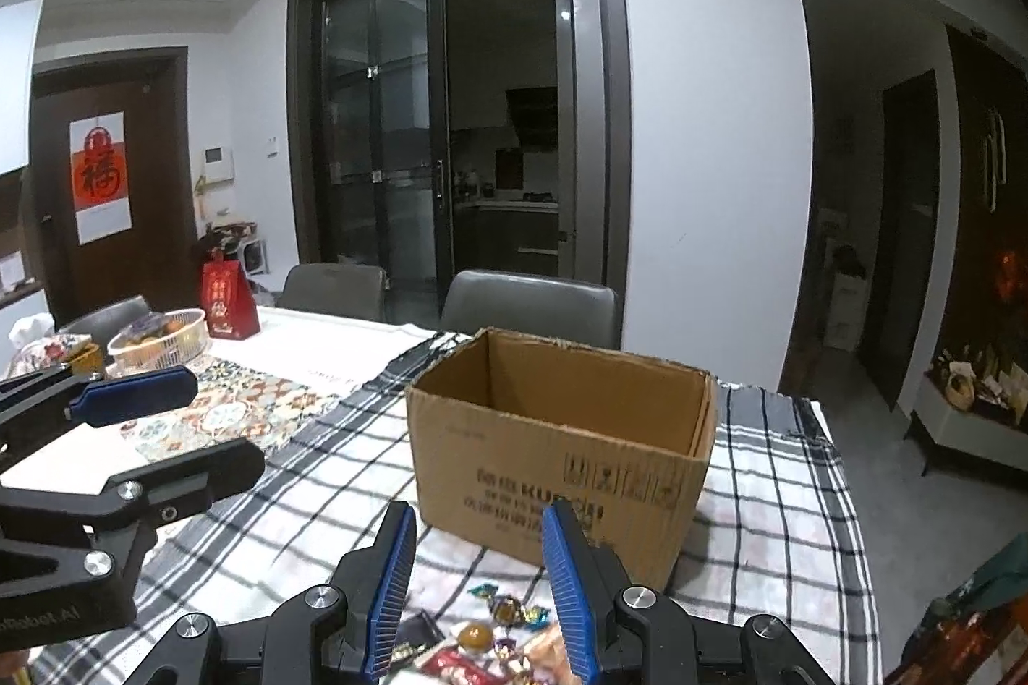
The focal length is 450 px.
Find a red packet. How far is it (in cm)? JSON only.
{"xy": [225, 297], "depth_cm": 90.0}
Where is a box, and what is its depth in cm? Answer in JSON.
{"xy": [518, 421], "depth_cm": 30.6}
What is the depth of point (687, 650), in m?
0.06
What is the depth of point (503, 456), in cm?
32.6
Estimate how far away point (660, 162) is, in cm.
118.7
